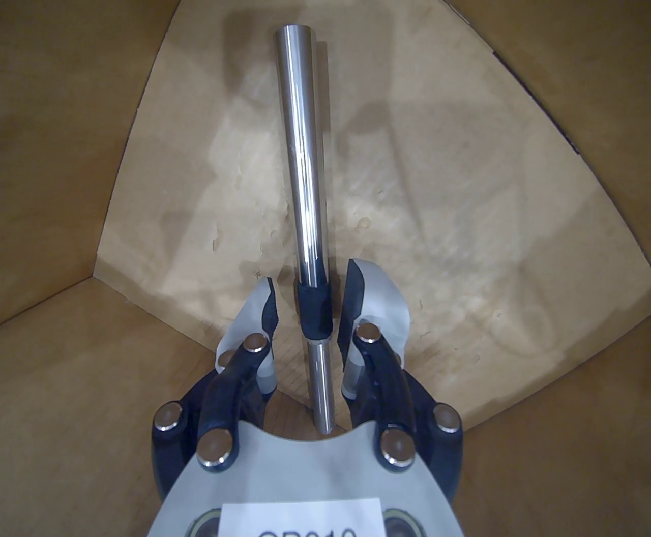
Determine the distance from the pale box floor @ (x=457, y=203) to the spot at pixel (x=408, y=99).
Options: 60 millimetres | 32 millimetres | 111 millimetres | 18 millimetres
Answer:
60 millimetres
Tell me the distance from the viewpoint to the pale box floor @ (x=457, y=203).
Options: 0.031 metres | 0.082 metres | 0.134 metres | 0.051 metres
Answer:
0.134 metres
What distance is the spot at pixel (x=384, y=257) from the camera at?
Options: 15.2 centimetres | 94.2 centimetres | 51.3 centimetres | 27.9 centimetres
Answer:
15.2 centimetres
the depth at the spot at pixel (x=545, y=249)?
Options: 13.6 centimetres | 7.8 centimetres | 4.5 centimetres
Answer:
13.6 centimetres
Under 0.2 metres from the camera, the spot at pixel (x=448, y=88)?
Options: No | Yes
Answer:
Yes
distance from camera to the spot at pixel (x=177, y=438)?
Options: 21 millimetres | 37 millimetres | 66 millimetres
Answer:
66 millimetres
